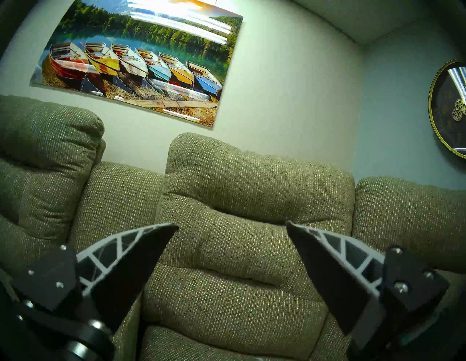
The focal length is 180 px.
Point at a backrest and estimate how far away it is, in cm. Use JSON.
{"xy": [230, 285], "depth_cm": 52.5}
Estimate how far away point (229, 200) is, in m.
0.611
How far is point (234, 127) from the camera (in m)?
1.081
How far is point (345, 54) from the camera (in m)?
1.287
